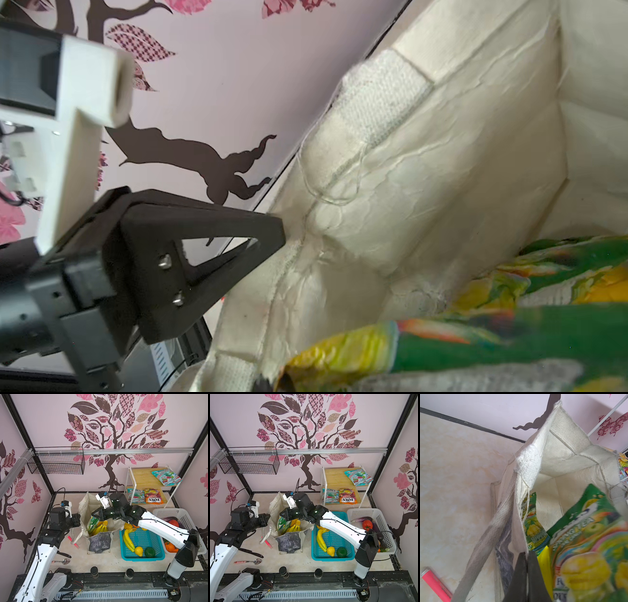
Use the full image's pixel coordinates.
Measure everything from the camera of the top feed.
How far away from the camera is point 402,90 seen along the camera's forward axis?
0.541 ft

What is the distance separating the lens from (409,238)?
0.822 ft

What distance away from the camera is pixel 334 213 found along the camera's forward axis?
0.202m

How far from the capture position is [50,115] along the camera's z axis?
0.402ft

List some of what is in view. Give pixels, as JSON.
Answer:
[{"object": "green packet", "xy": [473, 374]}]

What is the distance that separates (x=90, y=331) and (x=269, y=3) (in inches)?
20.46

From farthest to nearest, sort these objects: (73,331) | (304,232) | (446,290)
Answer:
(446,290), (304,232), (73,331)

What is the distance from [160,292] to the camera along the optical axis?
0.156 metres

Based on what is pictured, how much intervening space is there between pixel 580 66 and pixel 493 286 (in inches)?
5.87

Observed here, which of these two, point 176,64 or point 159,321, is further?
point 176,64

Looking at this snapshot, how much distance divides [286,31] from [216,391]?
52.7 centimetres

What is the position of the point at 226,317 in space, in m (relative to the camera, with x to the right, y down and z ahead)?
(-0.050, 0.064, 0.174)

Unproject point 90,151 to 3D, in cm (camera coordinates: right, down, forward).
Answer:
(-10.7, -2.0, 14.1)

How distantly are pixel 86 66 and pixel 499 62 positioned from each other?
7.21 inches

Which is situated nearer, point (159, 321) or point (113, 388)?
point (113, 388)

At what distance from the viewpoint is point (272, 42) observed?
1.785 feet

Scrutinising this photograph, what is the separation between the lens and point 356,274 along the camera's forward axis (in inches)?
9.54

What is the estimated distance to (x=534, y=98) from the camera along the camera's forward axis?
21.1 centimetres
